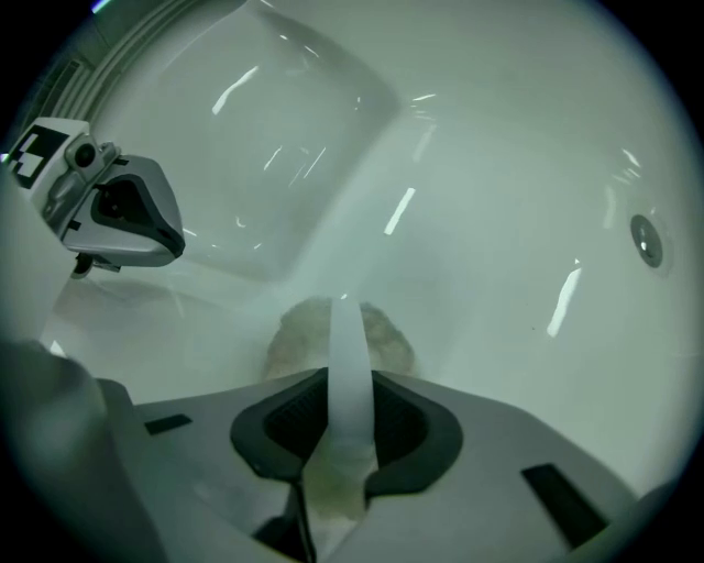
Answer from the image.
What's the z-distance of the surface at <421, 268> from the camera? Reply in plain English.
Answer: Around 17.1 centimeters.
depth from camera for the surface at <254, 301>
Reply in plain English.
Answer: 26.8 centimeters from the camera.
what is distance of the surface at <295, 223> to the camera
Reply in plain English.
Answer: The surface at <295, 223> sits about 27.4 centimeters away.
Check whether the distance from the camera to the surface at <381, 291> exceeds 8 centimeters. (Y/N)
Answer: Y
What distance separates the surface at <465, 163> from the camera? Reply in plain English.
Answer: 16.5 centimeters.
